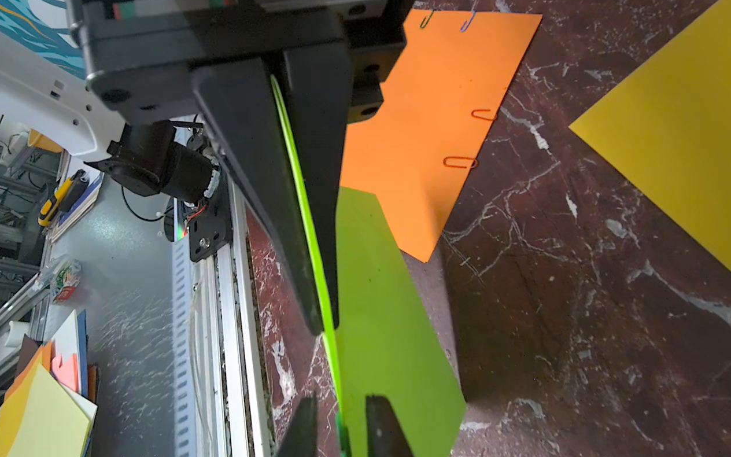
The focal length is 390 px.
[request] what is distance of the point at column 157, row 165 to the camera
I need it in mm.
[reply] 413
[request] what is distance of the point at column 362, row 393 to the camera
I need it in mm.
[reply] 127
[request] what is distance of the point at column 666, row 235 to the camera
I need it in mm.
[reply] 242
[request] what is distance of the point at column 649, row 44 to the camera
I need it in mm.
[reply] 270
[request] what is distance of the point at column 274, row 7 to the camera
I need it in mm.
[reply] 104
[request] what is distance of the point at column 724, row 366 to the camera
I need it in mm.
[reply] 218
